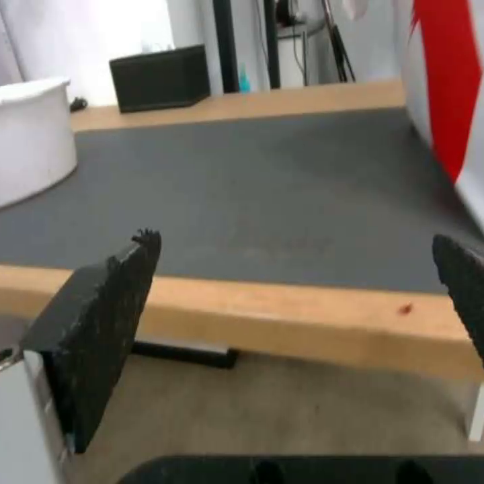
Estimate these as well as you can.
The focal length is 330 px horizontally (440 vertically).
Need depth of the black box at (159, 79) from the camera. Report lengths in centimeters. Roughly is fine. Return JSON. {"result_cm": 76}
Quick question, how long is the black box at (159, 79), in centimeters? Roughly is fine. Return JSON. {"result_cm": 22}
